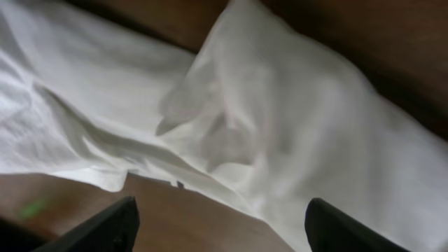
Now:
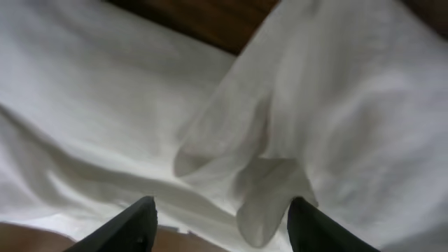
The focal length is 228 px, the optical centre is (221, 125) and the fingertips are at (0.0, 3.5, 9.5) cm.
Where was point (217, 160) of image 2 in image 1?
[183, 125]
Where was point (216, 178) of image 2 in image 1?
[182, 139]
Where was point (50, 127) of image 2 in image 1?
[85, 107]
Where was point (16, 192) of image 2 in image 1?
[66, 149]
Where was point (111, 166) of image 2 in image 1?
[121, 134]
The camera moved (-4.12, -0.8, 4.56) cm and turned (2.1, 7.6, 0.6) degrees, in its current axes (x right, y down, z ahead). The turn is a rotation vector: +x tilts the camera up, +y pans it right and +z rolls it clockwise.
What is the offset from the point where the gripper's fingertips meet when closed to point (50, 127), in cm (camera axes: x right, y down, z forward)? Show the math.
Match in image 1: (85, 107)
Lens distortion: small, but there's too little parallax to triangulate reliably
Estimated depth ≈ 11.4 cm
Right of the camera = (x - centre x) * depth / focal length = (50 - 221) * 11.4 / 228 = -8.6 cm
Down from the camera = (y - centre y) * depth / focal length = (127 - 125) * 11.4 / 228 = 0.1 cm
From the fingertips = (right, down, depth) - fingertips = (-8.6, 0.1, 11.4) - (0.0, 3.5, 9.5) = (-8.6, -3.4, 1.9) cm
If I closed now, would that point be between the fingertips? no
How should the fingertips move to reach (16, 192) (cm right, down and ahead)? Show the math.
Match in image 1: (66, 149)
Lens distortion: small
With the camera's turn undone = (66, 149) rotated by (-2.1, -7.6, -0.6) degrees = (16, 163)
Disparity in y = 163 - 192 = -29 px
Pixels from centre = 163 - 125 = 38 px
Depth = (focal length * move down - pixels from centre * move ahead) / disparity = (228 * (-0.8) - 38 * 4.56) / (-29) = (-182.4 - 173.28) / (-29) = -355.68 / (-29) = 12.3 cm
Right of the camera = (x - centre x) * depth / focal length = (16 - 221) * 12.3 / 228 = -11.1 cm
Down from the camera = (y - centre y) * depth / focal length = (192 - 125) * 12.3 / 228 = 3.6 cm
From the fingertips = (right, down, depth) - fingertips = (-11.1, 3.6, 12.3) - (0.0, 3.5, 9.5) = (-11.1, 0.1, 2.8) cm
If I closed now, would that point be between the fingertips? no
